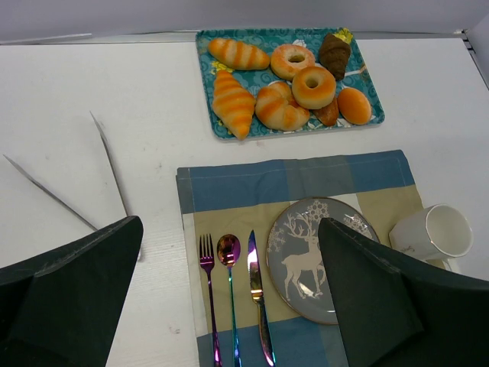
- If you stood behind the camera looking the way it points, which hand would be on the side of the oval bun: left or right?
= right
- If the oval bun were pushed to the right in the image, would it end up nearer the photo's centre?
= no
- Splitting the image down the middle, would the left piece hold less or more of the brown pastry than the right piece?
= less
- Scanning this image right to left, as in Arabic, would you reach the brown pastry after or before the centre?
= before
